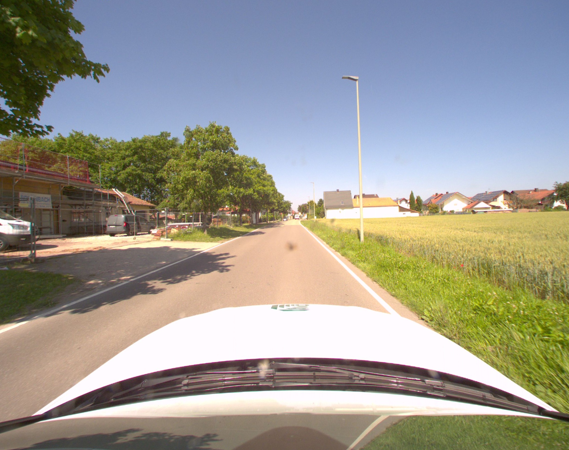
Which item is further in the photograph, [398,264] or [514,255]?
[398,264]

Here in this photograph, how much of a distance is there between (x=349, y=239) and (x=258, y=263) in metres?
5.75

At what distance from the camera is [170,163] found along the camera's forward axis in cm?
1584

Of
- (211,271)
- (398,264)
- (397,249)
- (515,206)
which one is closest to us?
(398,264)

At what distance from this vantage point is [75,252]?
31.8 feet

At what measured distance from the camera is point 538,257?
4.45 m

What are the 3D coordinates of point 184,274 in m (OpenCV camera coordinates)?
(-2.74, 1.34, 6.51)

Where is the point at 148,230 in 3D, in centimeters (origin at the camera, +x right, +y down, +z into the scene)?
(-1274, 50, 2201)

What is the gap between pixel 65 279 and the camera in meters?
5.91

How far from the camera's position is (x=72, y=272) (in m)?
6.61

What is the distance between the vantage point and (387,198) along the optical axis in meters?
77.6

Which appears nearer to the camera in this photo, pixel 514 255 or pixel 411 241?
pixel 514 255

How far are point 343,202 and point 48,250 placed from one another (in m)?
74.8

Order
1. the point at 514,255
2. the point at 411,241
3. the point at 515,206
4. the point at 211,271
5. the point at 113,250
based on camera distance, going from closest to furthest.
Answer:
the point at 514,255 < the point at 211,271 < the point at 411,241 < the point at 113,250 < the point at 515,206

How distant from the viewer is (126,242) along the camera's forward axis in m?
14.2

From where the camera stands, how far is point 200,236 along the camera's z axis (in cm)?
1729

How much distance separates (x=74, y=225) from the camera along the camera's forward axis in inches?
881

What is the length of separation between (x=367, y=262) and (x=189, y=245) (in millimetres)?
9796

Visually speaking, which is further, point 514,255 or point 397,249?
point 397,249

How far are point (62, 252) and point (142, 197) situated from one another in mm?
31696

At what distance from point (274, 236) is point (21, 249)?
541 inches

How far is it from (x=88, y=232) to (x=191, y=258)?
62.2ft

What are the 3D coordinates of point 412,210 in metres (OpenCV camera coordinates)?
(41.86, -4.62, 75.28)
